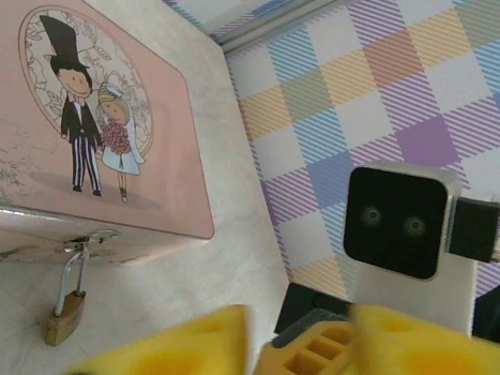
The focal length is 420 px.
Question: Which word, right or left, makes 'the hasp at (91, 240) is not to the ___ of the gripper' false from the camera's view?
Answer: left

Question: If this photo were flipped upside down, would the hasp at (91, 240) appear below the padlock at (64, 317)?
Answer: yes

